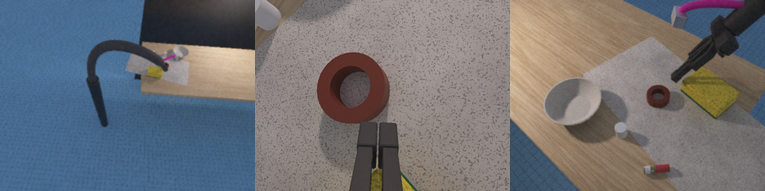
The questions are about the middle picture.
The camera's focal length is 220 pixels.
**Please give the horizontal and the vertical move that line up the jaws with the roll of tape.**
Left by 1.4 inches; up by 0.3 inches.

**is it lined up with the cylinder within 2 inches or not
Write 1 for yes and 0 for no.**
0

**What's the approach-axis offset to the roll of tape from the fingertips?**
2.1 inches.

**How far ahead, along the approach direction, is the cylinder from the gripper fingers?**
3.7 inches.

